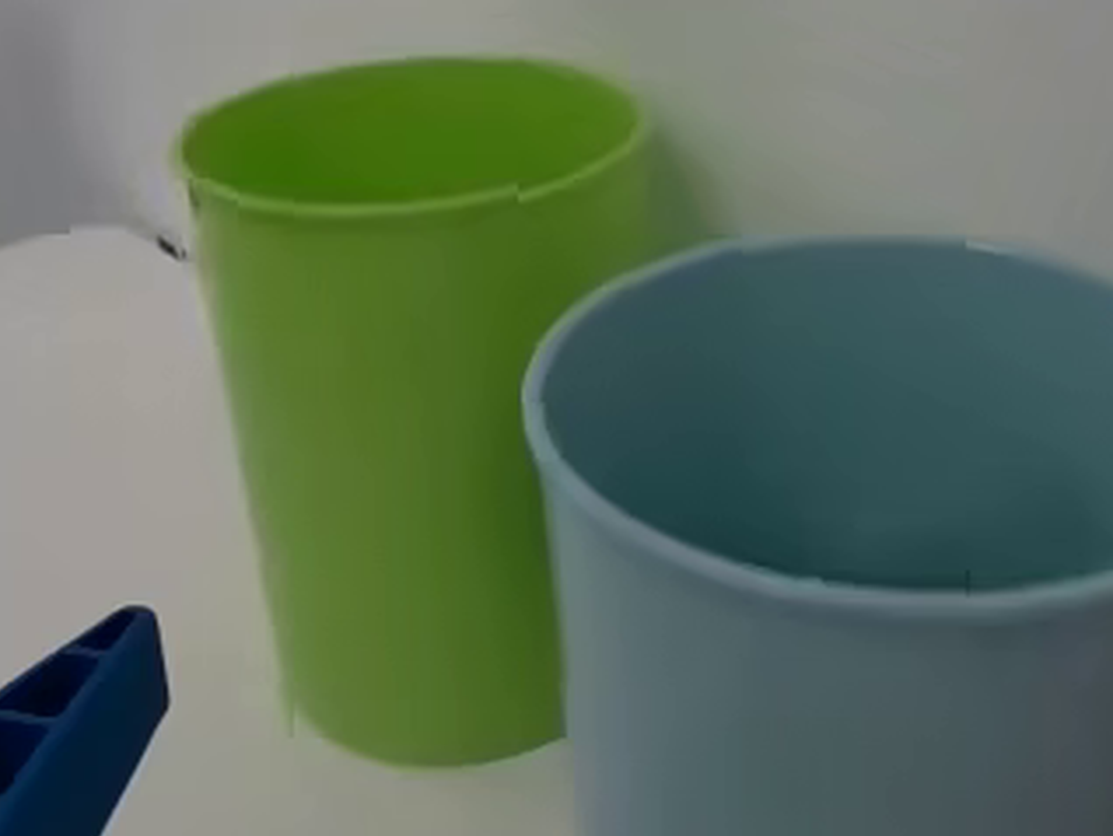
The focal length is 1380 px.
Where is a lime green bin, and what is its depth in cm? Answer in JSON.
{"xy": [379, 292], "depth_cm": 42.1}
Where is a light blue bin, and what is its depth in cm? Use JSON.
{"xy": [876, 648], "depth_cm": 24.0}
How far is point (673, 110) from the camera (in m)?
0.52
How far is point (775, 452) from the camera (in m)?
0.39
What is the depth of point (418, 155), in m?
0.56
